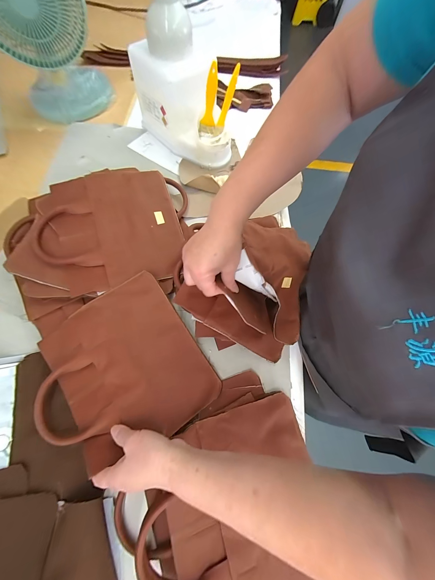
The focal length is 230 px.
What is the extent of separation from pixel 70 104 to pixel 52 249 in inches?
17.52

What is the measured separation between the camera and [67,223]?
1.402ft

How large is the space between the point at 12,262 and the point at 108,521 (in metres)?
0.43

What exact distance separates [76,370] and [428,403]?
0.42 metres

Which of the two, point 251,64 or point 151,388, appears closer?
point 151,388

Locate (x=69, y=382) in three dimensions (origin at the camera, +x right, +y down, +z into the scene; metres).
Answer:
(-0.237, 0.149, 0.368)

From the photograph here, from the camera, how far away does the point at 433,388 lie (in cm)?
13.5

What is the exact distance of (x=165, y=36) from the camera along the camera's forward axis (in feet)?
1.43

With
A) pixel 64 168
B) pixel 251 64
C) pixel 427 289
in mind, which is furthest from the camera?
pixel 251 64

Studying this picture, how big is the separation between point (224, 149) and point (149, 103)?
20.3cm

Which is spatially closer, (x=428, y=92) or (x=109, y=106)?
(x=428, y=92)

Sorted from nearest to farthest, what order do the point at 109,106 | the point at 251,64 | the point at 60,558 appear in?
the point at 60,558 < the point at 109,106 < the point at 251,64

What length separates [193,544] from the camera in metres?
0.30

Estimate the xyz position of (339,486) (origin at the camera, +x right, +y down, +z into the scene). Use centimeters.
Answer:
(11.0, 17.7, 20.8)

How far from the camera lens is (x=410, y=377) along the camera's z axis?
0.15 metres

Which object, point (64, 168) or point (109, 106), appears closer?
point (64, 168)

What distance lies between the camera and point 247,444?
34.6 cm

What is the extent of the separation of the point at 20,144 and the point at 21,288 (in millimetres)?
434

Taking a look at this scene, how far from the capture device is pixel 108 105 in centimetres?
62.4

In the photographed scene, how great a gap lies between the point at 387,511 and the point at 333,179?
490 millimetres

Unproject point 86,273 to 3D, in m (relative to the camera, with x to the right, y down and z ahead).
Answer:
(-0.234, -0.030, 0.413)

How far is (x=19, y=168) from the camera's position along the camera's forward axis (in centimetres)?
54.9

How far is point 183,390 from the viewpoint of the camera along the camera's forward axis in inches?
14.47
